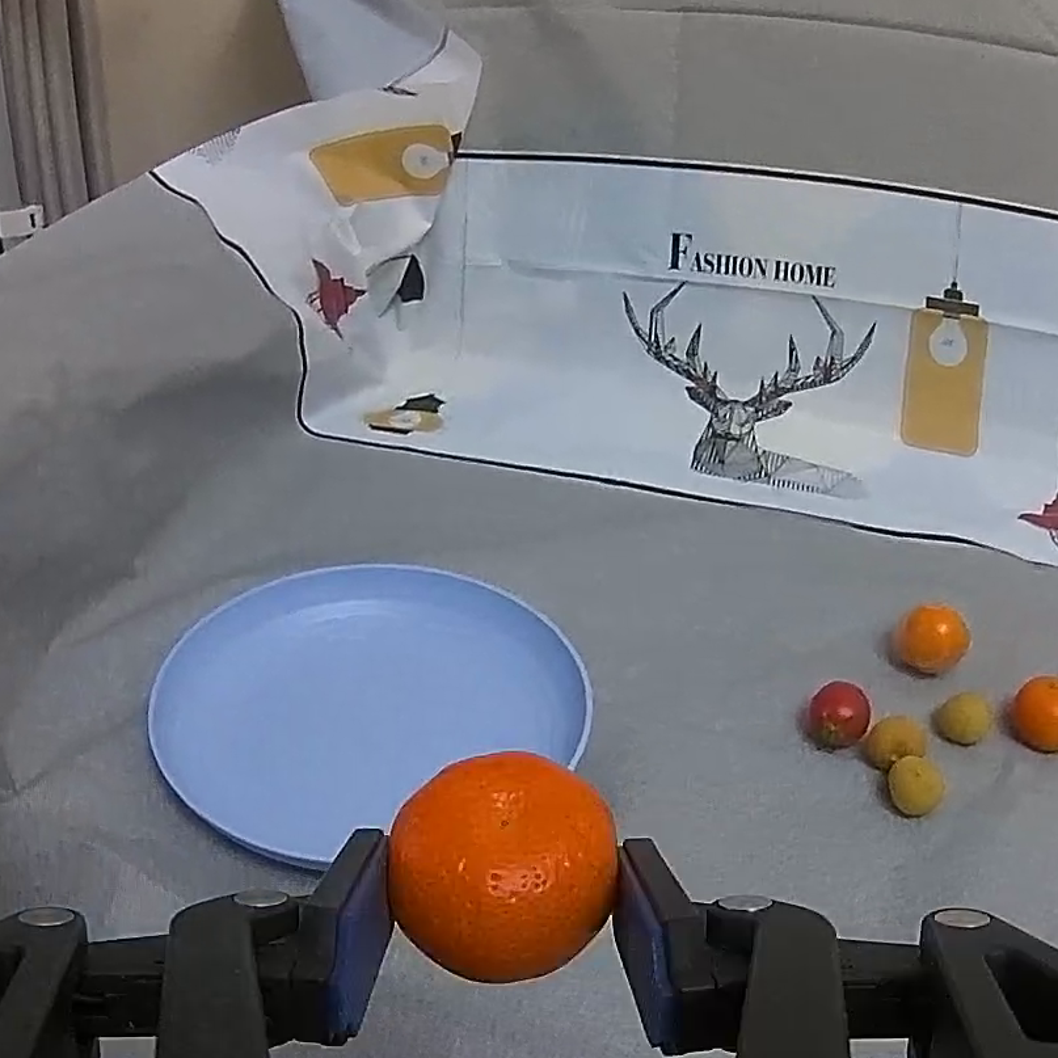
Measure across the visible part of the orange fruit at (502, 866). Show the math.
Real size: about 3.2 cm
Opposite edges: (502, 753), (502, 981)
Apparent size = 981 - 753 = 228 px
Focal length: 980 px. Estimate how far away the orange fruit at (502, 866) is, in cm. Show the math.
Depth = focal length * real size / apparent size = 980 * 3.2 / 228 = 13.8 cm
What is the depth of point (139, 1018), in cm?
8.6
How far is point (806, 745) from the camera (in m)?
0.440
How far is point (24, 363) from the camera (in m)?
0.438
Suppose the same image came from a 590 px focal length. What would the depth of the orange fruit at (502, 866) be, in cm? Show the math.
Depth = focal length * real size / apparent size = 590 * 3.2 / 228 = 8.3 cm
